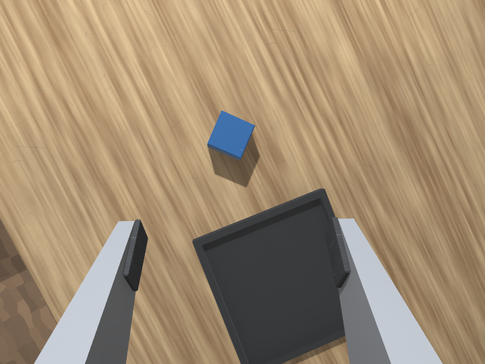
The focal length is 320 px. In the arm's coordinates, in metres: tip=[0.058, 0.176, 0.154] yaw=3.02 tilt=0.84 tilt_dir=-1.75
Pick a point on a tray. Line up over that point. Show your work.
Tray: at (275, 280)
Spot straight below the gripper: (226, 202)
Gap right in the image ≈ 0.040 m
Gap up in the image ≈ -0.064 m
Image right, in the arm's axes = (cos(yaw), sin(yaw)) = (cos(3.02), sin(3.02)) = (-0.993, 0.121)
Image up, in the arm's axes = (-sin(yaw), cos(yaw)) = (-0.121, -0.993)
Move = gap right · image right + gap up · image up = 0.040 · (-0.993, 0.121) + (-0.064) · (-0.121, -0.993) = (-0.032, 0.068) m
Target = tip + move = (0.058, 0.176) + (-0.032, 0.068) = (0.026, 0.244) m
Distance to move = √((-0.032)² + 0.068²) = 0.075 m
Lined up to begin with (within 0.02 m)? 0.075 ≥ 0.02, so no
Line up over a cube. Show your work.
Cube: at (230, 135)
Spot straight below the gripper: (226, 202)
Gap right in the image ≈ 0.003 m
Gap up in the image ≈ 0.050 m
Image right, in the arm's axes = (cos(yaw), sin(yaw)) = (cos(3.02), sin(3.02)) = (-0.993, 0.121)
Image up, in the arm's axes = (-sin(yaw), cos(yaw)) = (-0.121, -0.993)
Move = gap right · image right + gap up · image up = 0.003 · (-0.993, 0.121) + 0.050 · (-0.121, -0.993) = (-0.009, -0.049) m
Target = tip + move = (0.058, 0.176) + (-0.009, -0.049) = (0.049, 0.127) m
Distance to move = √((-0.009)² + (-0.049)²) = 0.050 m
Lined up to begin with (within 0.02 m)? 0.050 ≥ 0.02, so no
